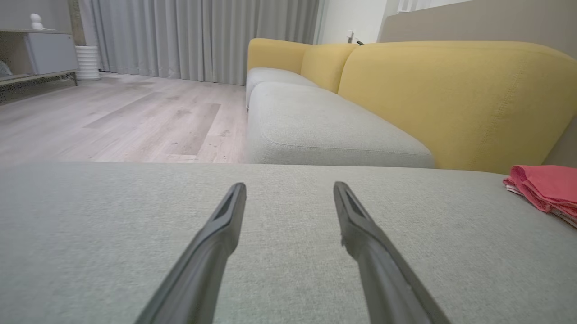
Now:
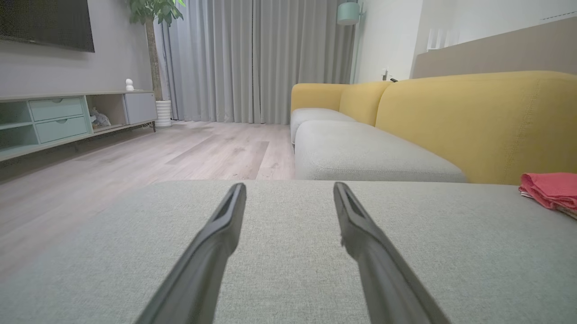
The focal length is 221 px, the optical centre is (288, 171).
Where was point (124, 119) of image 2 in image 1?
[30, 67]
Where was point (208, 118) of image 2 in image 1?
[148, 72]
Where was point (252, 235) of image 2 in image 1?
[103, 310]
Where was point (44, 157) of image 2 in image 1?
out of view
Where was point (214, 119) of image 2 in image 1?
[156, 73]
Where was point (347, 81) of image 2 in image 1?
[310, 39]
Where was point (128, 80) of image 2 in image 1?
[34, 15]
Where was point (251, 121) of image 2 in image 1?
[202, 79]
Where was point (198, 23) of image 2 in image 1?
out of view
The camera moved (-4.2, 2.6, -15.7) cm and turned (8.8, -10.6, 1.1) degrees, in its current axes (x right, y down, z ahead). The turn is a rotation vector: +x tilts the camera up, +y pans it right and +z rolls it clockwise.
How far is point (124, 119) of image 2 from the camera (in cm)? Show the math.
Same point in image 1: (30, 67)
Lens distortion: too large to triangulate
Depth ≈ 220.9 cm
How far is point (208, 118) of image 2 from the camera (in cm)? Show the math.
Same point in image 1: (148, 72)
Lens distortion: small
With the camera's turn undone = (148, 72) rotated by (-8.8, 10.6, -1.1) degrees = (204, 119)
Disparity in x = 204 - 208 = -4 px, too small to triangulate
Depth ≈ 369.7 cm
